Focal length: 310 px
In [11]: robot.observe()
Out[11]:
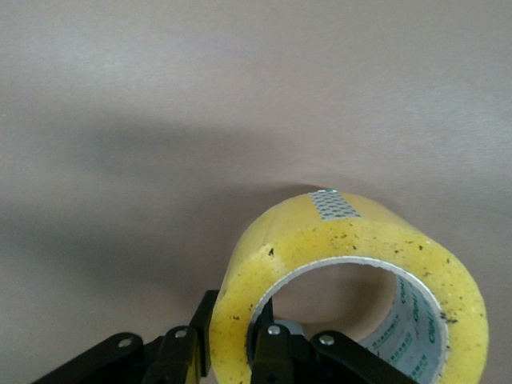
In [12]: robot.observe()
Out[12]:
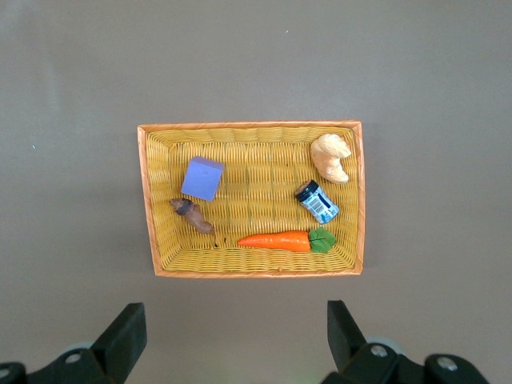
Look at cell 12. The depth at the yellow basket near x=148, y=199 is 556 mm.
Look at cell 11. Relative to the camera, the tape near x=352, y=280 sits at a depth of 182 mm.
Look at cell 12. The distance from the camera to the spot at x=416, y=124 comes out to 587 mm.
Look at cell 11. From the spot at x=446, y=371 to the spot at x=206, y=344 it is 95 mm.
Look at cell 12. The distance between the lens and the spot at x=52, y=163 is 613 mm.
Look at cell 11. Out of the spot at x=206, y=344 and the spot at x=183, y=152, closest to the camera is the spot at x=206, y=344.
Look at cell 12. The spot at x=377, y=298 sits 646 mm from the camera.
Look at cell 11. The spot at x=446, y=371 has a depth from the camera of 119 mm.
